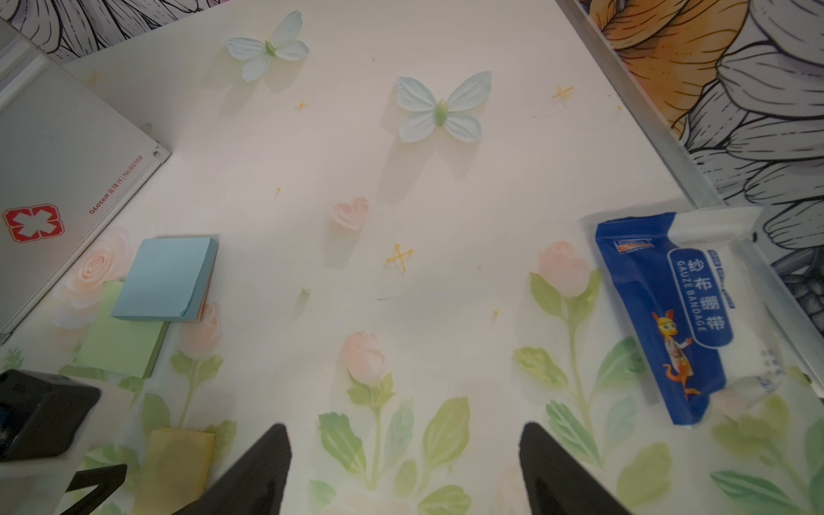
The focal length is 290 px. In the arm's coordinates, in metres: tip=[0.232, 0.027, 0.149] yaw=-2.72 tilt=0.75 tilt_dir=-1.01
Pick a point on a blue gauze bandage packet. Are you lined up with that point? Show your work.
Blue gauze bandage packet: pixel (696, 310)
Where the gripper would land if lowered vertically: (429, 387)
Offset right in the picture ≈ 0.193 m
Offset up in the picture ≈ 0.056 m
Picture right, in the arm's axes = (cos(yaw), sin(yaw)) = (cos(-2.72), sin(-2.72)) = (-0.912, -0.409)
Picture up, in the arm's axes = (-sin(yaw), cos(yaw)) = (0.409, -0.912)
Move = offset right × picture right + offset up × picture up = 0.193 × (-0.912, -0.409) + 0.056 × (0.409, -0.912) = (-0.153, -0.130) m
Target = tip + move = (0.232, 0.027) + (-0.153, -0.130) = (0.079, -0.103) m
Distance to move = √((-0.153)² + (-0.130)²) = 0.201 m
Lined up (within 0.02 m)? 0.201 ≥ 0.02, so no
